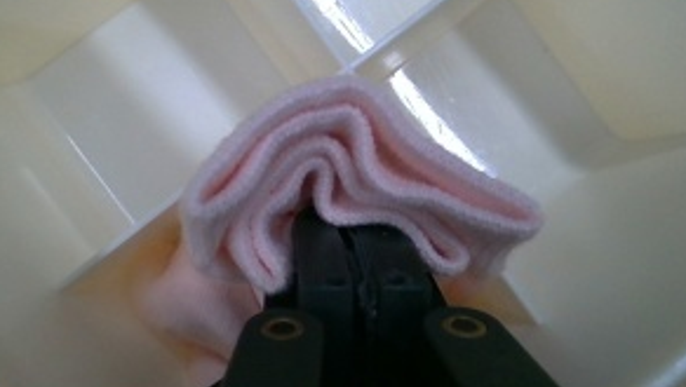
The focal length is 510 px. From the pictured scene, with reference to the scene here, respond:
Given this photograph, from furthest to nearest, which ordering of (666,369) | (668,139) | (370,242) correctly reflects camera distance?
(668,139) → (370,242) → (666,369)

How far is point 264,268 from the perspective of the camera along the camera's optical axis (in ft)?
0.263

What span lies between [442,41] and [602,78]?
41 millimetres

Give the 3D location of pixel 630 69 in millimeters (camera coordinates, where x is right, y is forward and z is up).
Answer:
(67, 127, 29)

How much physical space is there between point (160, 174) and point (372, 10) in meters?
0.072

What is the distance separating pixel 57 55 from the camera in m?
0.129

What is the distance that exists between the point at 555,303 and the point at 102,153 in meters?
0.128

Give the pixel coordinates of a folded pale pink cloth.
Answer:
(353, 179)

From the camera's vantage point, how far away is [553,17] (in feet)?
0.448

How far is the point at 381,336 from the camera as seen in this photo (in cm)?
7.4

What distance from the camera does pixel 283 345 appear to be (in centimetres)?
6.3

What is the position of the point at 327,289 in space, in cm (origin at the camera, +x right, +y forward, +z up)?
(-0.2, 7.2, -1.4)

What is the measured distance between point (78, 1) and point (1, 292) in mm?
77

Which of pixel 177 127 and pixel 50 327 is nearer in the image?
pixel 50 327

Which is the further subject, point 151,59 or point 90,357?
point 151,59

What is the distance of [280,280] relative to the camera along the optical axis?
0.259 feet

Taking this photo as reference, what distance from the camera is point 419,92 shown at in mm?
141

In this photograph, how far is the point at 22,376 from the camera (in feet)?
0.206
